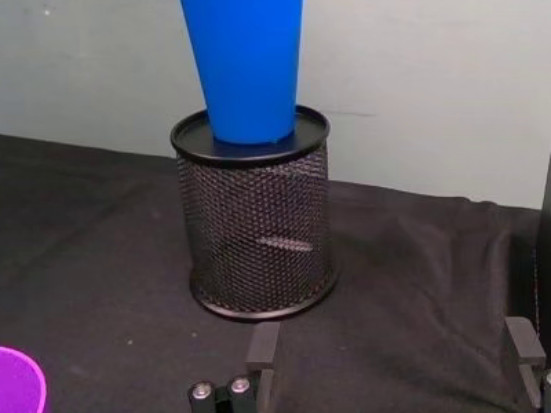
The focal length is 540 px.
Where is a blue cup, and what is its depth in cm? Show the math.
Location: (241, 14)
Edge pixels: (194, 57), (298, 57)
Size in the image = 298 - 194 = 104 px
True size ~ 4.9 cm
Depth = focal length * true size / size in the image = 540 * 4.9 / 104 = 25.4 cm
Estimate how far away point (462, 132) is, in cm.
72.0
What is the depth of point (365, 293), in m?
0.312
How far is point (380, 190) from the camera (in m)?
0.429
